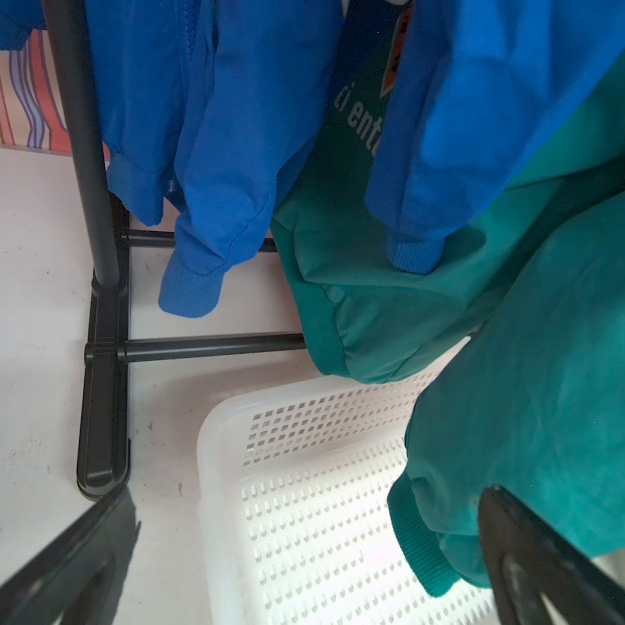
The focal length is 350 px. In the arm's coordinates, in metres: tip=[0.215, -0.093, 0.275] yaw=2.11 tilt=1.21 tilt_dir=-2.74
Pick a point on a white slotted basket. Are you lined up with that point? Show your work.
White slotted basket: at (298, 448)
Going straight down, the gripper lands at: (209, 576)
Offset right in the image ≈ 0.082 m
Offset up in the image ≈ 0.110 m
Image right, in the arm's axes = (cos(yaw), sin(yaw)) = (cos(2.11), sin(2.11)) = (-0.513, 0.858)
Image up, in the arm's axes = (-sin(yaw), cos(yaw)) = (-0.858, -0.513)
Move = offset right * image right + offset up * image up = 0.082 * (-0.513, 0.858) + 0.110 * (-0.858, -0.513) = (-0.136, 0.014) m
Goal = tip + move = (0.215, -0.093) + (-0.136, 0.014) = (0.079, -0.079) m
Distance to move = sqrt((-0.136)^2 + 0.014^2) = 0.137 m
Lined up (within 0.02 m)? 0.137 >= 0.02, so no
